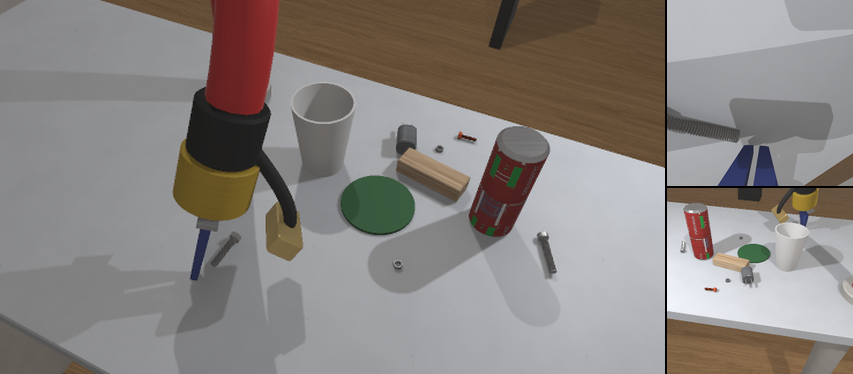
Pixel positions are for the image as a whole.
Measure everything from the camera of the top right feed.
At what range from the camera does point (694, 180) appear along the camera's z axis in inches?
4.82

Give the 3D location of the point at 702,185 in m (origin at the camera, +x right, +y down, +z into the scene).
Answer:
(-0.054, 0.088, 0.131)

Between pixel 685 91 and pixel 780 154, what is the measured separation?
0.306 feet

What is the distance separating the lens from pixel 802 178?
6.63 inches

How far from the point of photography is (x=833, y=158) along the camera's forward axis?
144mm

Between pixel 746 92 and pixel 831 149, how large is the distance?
0.371 ft

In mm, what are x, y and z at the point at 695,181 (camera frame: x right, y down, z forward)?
(-57, 80, 125)

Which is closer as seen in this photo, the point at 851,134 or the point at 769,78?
the point at 769,78

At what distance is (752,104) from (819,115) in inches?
1.99

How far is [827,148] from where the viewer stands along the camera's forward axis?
0.418 ft

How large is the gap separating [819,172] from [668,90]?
18.6 cm

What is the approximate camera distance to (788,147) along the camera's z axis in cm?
11.4

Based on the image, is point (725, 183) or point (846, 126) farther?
point (846, 126)

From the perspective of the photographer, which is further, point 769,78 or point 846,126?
point 846,126

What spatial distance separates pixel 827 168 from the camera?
16.1 centimetres

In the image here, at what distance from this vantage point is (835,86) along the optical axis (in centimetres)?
7.8

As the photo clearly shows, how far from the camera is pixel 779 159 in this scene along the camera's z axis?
125mm
